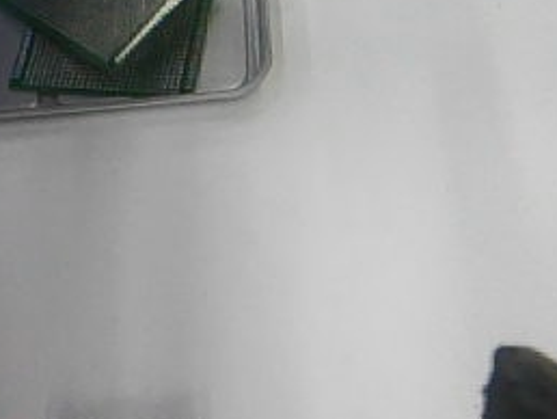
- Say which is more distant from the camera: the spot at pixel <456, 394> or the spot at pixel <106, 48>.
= spot at pixel <106, 48>
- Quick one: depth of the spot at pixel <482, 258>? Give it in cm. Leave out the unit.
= 39.2
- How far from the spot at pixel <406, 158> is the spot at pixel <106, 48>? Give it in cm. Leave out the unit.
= 13.4
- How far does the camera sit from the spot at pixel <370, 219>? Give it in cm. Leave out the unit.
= 40.3
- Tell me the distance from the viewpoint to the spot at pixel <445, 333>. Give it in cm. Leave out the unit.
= 38.1
